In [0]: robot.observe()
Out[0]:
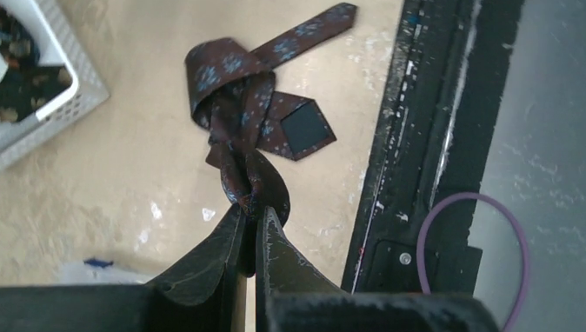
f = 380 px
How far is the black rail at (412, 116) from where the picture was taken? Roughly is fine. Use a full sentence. Judging by eye, the black rail at (412, 116) is 18 inches from the camera.
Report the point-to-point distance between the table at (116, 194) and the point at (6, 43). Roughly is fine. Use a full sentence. In the real scene, the table at (116, 194) and the point at (6, 43) are separated by 9 inches, point to point.
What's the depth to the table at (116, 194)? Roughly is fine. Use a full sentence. Looking through the camera, the table at (116, 194) is about 19 inches away.
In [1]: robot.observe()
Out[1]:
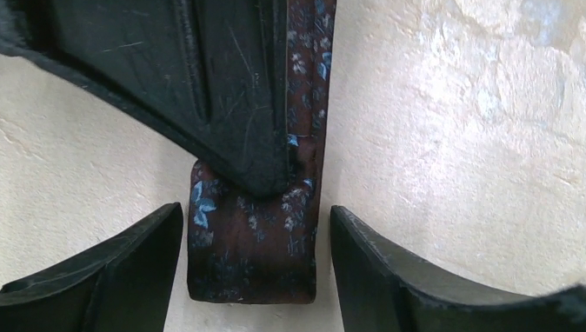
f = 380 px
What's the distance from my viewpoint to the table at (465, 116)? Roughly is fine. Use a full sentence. The table at (465, 116) lies at roughly 6 inches from the camera.
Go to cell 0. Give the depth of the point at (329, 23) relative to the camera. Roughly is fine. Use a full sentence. Measured from the camera, the point at (329, 23) is 18 inches away.
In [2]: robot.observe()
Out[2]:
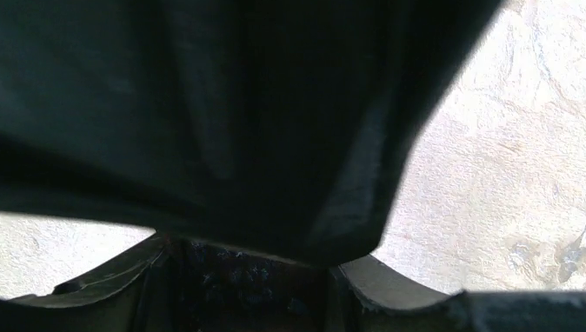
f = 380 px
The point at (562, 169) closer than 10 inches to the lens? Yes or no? yes
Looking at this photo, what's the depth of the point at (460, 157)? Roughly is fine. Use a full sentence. The camera's distance to the point at (460, 157) comes out to 6 inches.
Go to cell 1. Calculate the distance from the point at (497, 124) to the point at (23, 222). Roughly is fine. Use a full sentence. Measured point to point, the point at (497, 124) and the point at (23, 222) are 8 inches apart.
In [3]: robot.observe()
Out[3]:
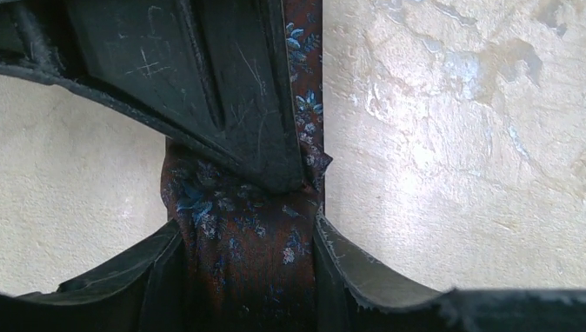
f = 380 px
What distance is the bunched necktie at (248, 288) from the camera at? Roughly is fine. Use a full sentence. Relative to the camera, the bunched necktie at (248, 288) sits at a depth of 4 inches.
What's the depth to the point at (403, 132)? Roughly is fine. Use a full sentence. From where the picture was taken, the point at (403, 132) is about 7 inches away.
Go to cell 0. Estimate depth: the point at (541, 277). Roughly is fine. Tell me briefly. The depth of the point at (541, 277) is 17 inches.
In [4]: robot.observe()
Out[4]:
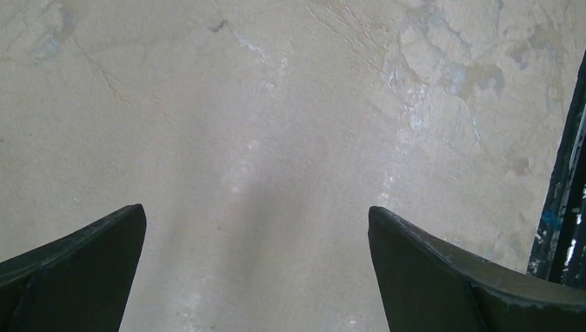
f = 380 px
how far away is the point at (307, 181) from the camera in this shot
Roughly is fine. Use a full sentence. The range from the camera to the point at (307, 181) is 10 inches.
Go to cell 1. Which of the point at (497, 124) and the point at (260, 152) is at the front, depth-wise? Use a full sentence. Between the point at (497, 124) and the point at (260, 152), the lens is nearest to the point at (260, 152).
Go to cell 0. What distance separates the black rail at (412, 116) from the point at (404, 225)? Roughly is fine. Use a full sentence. In the real scene, the black rail at (412, 116) and the point at (404, 225) are separated by 5 inches, point to point.
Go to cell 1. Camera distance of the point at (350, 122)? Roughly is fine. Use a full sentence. Relative to the camera, the point at (350, 122) sits at a depth of 6 inches.
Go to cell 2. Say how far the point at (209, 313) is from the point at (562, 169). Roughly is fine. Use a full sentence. A straight line from the point at (209, 313) to the point at (562, 169) would be 6 inches long.
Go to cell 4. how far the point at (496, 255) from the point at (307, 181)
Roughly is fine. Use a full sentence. The point at (496, 255) and the point at (307, 181) sit about 5 inches from each other.
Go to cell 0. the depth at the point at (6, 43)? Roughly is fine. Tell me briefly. The depth of the point at (6, 43) is 17 inches.
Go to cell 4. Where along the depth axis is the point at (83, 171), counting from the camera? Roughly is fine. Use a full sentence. The photo places the point at (83, 171) at a depth of 9 inches.
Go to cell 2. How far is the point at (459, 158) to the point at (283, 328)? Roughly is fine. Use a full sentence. A string stretched from the point at (459, 158) to the point at (283, 328) would measure 4 inches.
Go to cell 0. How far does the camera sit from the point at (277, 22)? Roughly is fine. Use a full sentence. The distance from the camera to the point at (277, 22) is 18 inches.
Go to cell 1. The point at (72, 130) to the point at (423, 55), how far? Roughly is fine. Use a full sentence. The direct distance between the point at (72, 130) and the point at (423, 55) works out to 6 inches.
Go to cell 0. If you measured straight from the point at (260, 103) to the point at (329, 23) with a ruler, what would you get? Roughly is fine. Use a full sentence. The straight-line distance between the point at (260, 103) and the point at (329, 23) is 5 inches.
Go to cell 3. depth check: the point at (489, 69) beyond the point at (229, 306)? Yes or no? yes
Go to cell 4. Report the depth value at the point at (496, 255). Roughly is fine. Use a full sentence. In camera coordinates, the point at (496, 255) has a depth of 10 inches.
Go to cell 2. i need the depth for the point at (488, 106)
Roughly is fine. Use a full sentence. The point at (488, 106) appears at a camera distance of 6 inches.
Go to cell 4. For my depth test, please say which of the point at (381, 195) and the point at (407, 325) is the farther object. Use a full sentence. Of the point at (381, 195) and the point at (407, 325), the more distant from the viewpoint is the point at (381, 195).
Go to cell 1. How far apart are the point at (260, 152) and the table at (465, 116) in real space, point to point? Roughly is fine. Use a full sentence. Going straight from the point at (260, 152) to the table at (465, 116) covers 4 inches.
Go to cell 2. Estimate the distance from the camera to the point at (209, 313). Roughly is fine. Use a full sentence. The camera is separated from the point at (209, 313) by 4 inches.
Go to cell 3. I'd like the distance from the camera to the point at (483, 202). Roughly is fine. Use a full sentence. The camera sees the point at (483, 202) at a depth of 7 inches.
